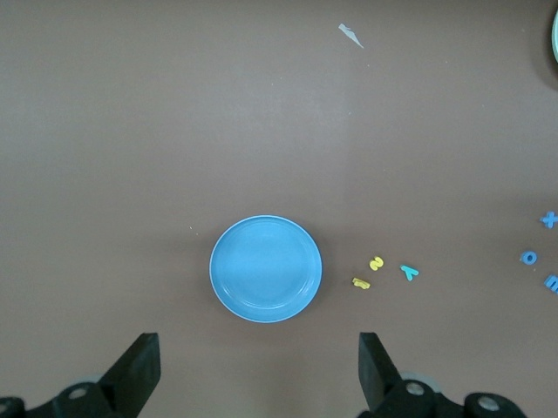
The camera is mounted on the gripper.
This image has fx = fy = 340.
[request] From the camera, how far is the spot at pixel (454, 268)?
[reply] Approximately 0.629 metres.
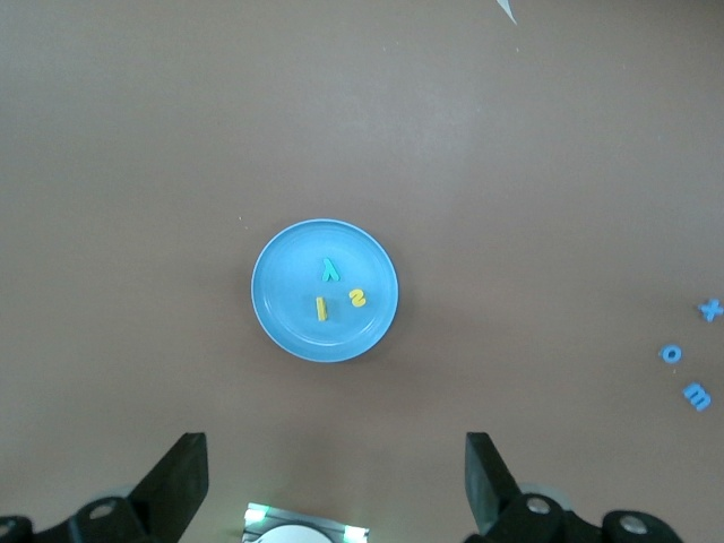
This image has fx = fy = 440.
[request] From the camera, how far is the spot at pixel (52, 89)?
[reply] Approximately 0.579 metres.
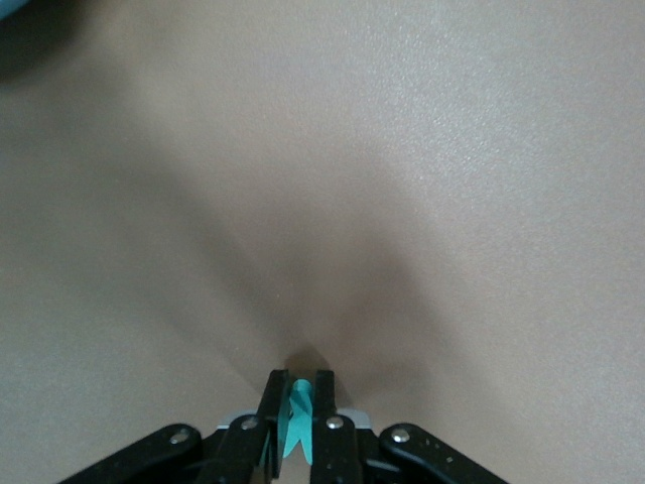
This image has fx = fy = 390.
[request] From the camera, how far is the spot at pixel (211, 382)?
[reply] Approximately 0.163 metres.
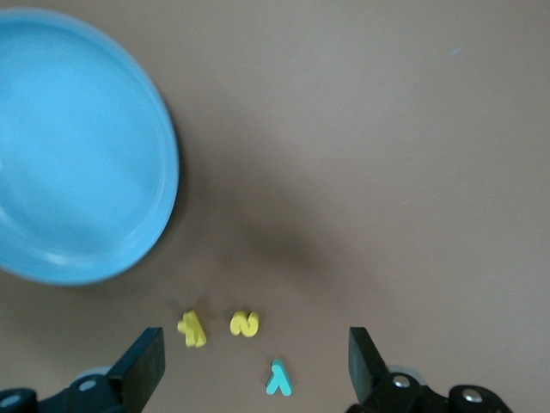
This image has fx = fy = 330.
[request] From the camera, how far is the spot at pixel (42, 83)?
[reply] Approximately 0.254 metres.
